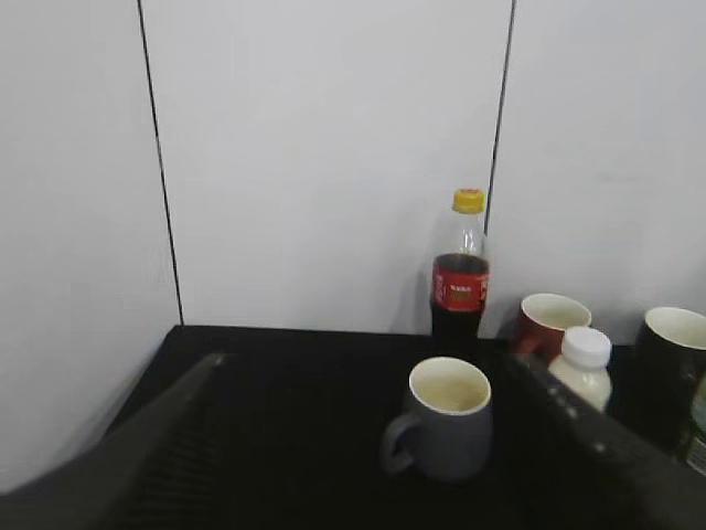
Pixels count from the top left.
Q1. Find the depth of pixel 169,57.
A1. 613 millimetres

Q2. Find the depth of pixel 692,211.
A2. 651 millimetres

Q3. Estimate depth: pixel 371,115.
A3. 623 millimetres

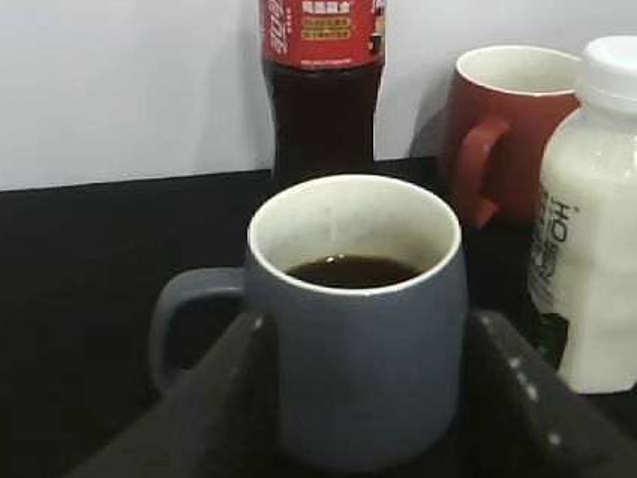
Q4. Find the depth of pixel 463,170.
A4. 367 millimetres

Q5. Find the depth of pixel 53,102.
A5. 443 millimetres

Q6. Estimate depth: pixel 378,120.
A6. 479 millimetres

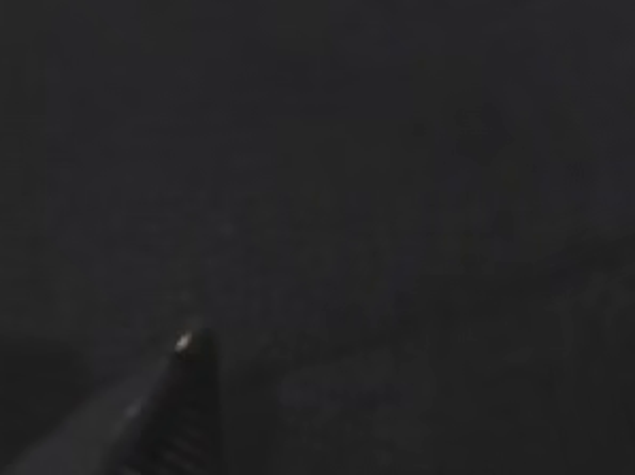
Q7. Find the depth of pixel 15,239.
A7. 357 millimetres

Q8. Find the depth of pixel 239,90.
A8. 376 millimetres

Q9. Estimate depth: pixel 169,124.
A9. 372 millimetres

